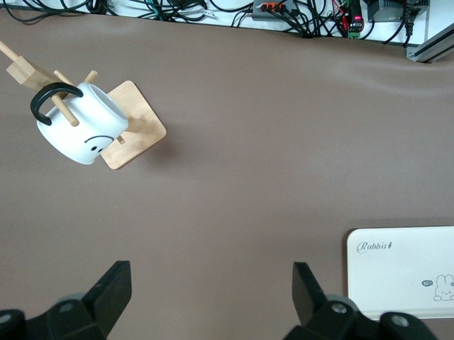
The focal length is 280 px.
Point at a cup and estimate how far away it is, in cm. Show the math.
Position in the image: (101, 118)
Edge pixels: (50, 142), (102, 90)
Size in the image = sqrt((102 - 50)**2 + (142 - 90)**2) = 74 px
True size ~ 10.0 cm
Distance = focal length * true size / size in the image = 280 * 10.0 / 74 = 37.8 cm
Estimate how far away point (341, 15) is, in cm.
67.4
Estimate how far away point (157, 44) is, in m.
0.664
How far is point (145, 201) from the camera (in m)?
0.655
